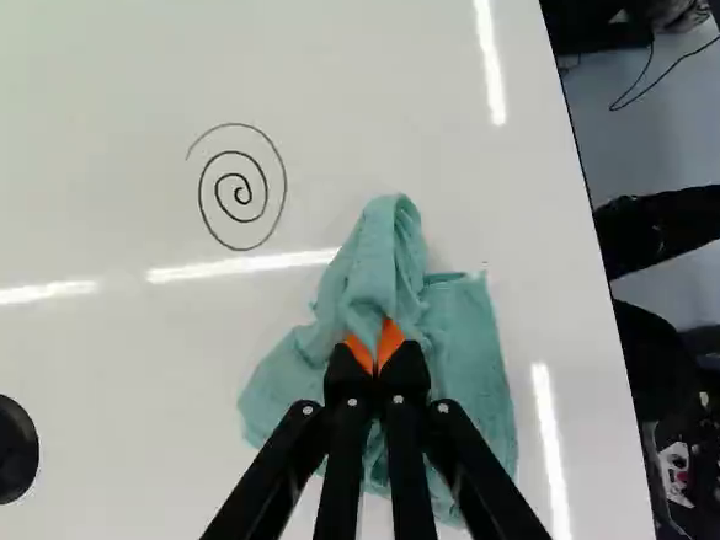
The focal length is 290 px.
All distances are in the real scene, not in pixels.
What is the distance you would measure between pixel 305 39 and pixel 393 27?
0.240 feet

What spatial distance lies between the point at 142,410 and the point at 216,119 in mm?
231

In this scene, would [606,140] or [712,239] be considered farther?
[606,140]

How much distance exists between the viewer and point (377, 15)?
0.252 metres

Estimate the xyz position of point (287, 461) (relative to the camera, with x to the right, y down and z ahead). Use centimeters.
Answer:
(-2.5, 6.8, 10.1)

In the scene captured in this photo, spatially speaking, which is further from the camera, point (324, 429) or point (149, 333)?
point (149, 333)

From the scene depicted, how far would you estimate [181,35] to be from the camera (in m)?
0.258

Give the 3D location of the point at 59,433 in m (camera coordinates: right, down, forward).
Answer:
(-0.225, 0.123, 0.219)

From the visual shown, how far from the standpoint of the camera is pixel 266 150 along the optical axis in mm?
243

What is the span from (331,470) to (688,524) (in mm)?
1337

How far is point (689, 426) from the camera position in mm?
763

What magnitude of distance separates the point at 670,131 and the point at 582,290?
1337 mm

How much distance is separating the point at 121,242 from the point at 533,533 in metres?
0.301

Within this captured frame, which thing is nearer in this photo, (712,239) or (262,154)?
(262,154)

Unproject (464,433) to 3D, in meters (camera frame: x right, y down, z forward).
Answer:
(0.040, 0.063, 0.107)

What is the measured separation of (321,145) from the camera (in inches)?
9.49

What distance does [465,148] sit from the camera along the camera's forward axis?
235 mm

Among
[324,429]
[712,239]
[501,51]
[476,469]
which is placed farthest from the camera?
[712,239]

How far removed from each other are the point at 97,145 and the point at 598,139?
53.22 inches

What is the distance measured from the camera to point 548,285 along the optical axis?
219mm

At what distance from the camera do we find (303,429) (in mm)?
114

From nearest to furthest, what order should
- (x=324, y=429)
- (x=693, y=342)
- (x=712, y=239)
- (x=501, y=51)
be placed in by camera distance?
1. (x=324, y=429)
2. (x=501, y=51)
3. (x=712, y=239)
4. (x=693, y=342)

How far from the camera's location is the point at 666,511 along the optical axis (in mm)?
769
